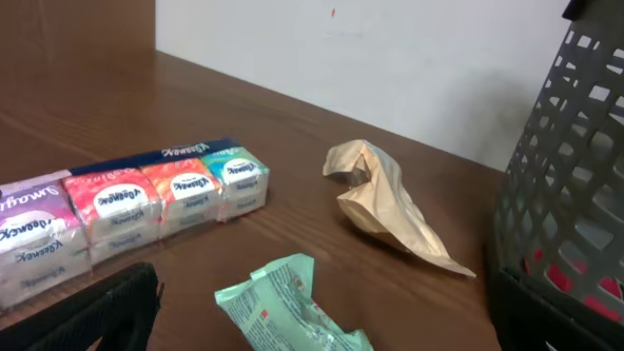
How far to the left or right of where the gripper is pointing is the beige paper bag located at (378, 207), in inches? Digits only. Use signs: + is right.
+2.2
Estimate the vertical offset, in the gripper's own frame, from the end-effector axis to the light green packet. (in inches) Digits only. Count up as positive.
-4.7
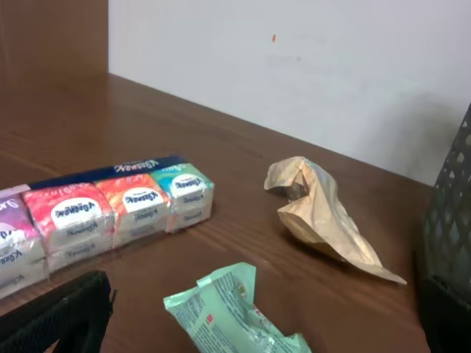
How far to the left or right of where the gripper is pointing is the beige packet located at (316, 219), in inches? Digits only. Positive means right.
+2.2
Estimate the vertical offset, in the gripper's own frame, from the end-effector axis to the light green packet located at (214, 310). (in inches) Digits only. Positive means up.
-4.7
